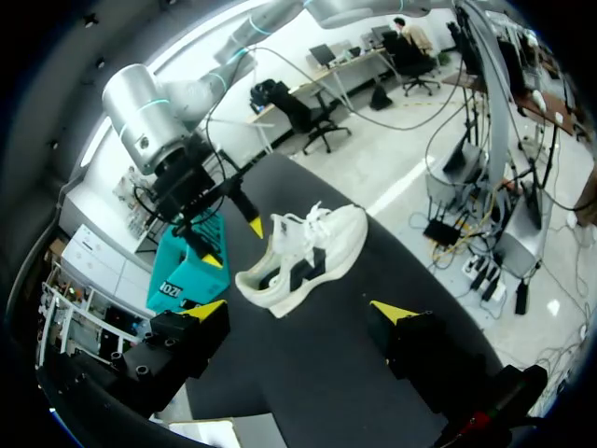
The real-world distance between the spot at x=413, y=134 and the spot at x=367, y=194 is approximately 36.9 inches.
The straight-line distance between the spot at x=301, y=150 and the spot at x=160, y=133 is 103.3 inches.
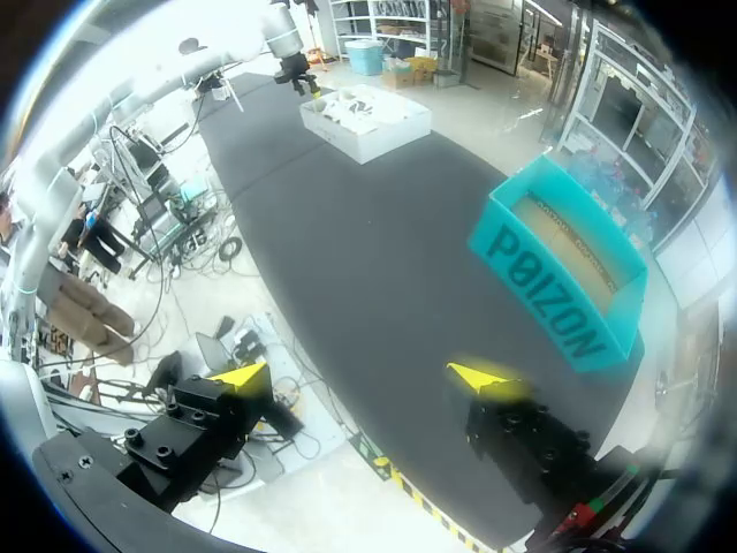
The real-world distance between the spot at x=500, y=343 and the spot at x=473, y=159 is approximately 21.4 inches.
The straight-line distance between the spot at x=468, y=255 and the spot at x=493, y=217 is 4.9 inches.
